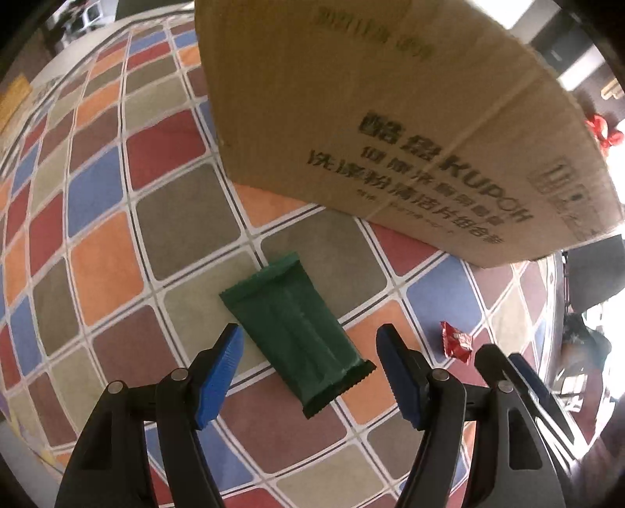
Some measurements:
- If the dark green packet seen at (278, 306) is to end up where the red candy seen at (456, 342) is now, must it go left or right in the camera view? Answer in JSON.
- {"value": "right"}
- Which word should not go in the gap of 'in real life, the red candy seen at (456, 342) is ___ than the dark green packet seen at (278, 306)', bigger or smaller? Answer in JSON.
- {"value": "bigger"}
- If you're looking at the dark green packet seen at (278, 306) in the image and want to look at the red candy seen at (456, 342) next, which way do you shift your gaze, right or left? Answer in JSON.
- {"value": "right"}
